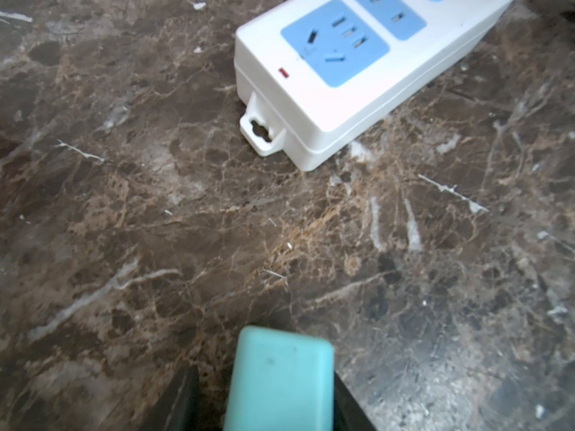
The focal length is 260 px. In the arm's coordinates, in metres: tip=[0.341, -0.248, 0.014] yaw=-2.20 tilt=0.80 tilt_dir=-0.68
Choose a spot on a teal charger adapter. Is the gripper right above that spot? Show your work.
Teal charger adapter: pixel (279, 399)
Going straight down, the gripper lands at: (255, 380)
Error right in the picture ≈ 0.004 m
Error up in the picture ≈ 0.001 m
Picture right, in the arm's axes = (cos(yaw), sin(yaw)) = (cos(-2.20), sin(-2.20)) = (-0.589, -0.808)
Picture up, in the arm's axes = (-sin(yaw), cos(yaw)) = (0.808, -0.589)
Move = error right × picture right + error up × picture up = 0.004 × (-0.589, -0.808) + 0.001 × (0.808, -0.589) = (-0.002, -0.004) m
New position = tip + move = (0.341, -0.248) + (-0.002, -0.004) = (0.339, -0.252) m
Distance to move = √((-0.002)² + (-0.004)²) = 0.004 m
Lined up (within 0.02 m)? 0.004 < 0.02, so yes
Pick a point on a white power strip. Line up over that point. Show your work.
White power strip: pixel (350, 69)
Going straight down, the gripper lands at: (255, 380)
Error right in the picture ≈ 0.037 m
Error up in the picture ≈ 0.107 m
Picture right, in the arm's axes = (cos(yaw), sin(yaw)) = (cos(-2.20), sin(-2.20)) = (-0.589, -0.808)
Picture up, in the arm's axes = (-sin(yaw), cos(yaw)) = (0.808, -0.589)
Move = error right × picture right + error up × picture up = 0.037 × (-0.589, -0.808) + 0.107 × (0.808, -0.589) = (0.065, -0.093) m
New position = tip + move = (0.341, -0.248) + (0.065, -0.093) = (0.406, -0.341) m
Distance to move = √(0.065² + (-0.093)²) = 0.113 m
Lined up already (within 0.02 m)? 0.113 ≥ 0.02, so no
